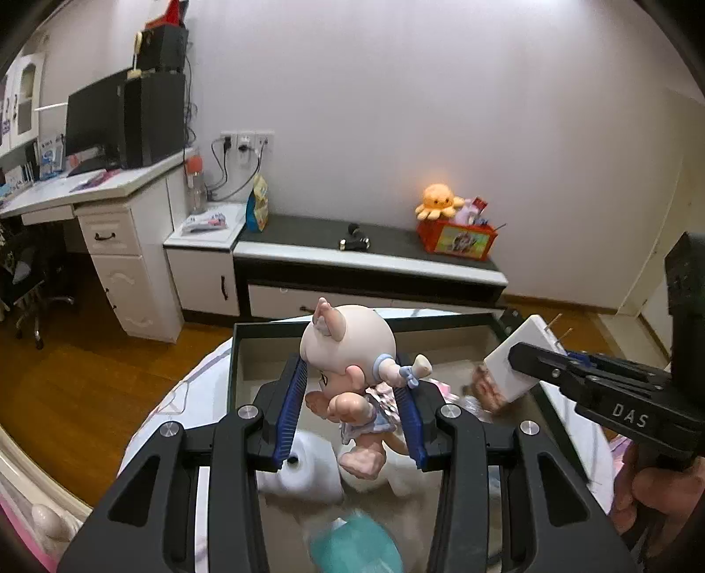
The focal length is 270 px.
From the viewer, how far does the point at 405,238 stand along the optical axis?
122.8 cm

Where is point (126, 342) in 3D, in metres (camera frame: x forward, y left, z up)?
(0.959, 1.038, -0.247)

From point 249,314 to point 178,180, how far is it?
2.173ft

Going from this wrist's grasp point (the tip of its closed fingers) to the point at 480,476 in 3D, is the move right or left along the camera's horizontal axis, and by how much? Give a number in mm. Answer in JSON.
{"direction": "right", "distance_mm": 32}

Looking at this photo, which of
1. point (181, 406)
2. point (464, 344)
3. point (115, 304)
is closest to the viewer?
point (181, 406)

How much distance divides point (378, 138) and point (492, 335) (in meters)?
1.039

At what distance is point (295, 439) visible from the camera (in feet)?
0.499

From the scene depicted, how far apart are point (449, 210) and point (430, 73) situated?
628 millimetres

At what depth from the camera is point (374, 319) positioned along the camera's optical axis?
0.348 feet

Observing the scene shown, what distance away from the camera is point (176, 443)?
0.057 meters

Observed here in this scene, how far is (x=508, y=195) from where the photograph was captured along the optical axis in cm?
120.2

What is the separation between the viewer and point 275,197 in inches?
46.68

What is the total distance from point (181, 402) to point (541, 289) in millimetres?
2130

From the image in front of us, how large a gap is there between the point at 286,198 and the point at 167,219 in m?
0.548

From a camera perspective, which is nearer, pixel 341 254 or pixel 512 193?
pixel 341 254

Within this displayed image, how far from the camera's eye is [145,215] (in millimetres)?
725

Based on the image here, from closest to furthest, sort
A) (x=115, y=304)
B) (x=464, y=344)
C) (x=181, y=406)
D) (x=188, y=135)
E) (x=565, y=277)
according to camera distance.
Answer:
(x=181, y=406), (x=464, y=344), (x=115, y=304), (x=188, y=135), (x=565, y=277)

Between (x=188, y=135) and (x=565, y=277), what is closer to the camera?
(x=188, y=135)

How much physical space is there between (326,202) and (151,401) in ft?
3.803

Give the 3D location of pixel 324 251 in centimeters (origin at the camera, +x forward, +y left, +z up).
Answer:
(102.6, 8.3, 14.8)

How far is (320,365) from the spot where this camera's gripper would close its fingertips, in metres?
0.031

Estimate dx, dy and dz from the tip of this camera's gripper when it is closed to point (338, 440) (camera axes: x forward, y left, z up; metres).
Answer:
(0.075, 0.006, -0.092)

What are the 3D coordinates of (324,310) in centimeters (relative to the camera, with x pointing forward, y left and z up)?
(9.8, 0.8, -0.7)

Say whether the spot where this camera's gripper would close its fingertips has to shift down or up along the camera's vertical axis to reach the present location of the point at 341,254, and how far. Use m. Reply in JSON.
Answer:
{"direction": "up", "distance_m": 0.167}

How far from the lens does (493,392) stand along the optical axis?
9.00 inches

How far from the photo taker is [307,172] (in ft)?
3.691
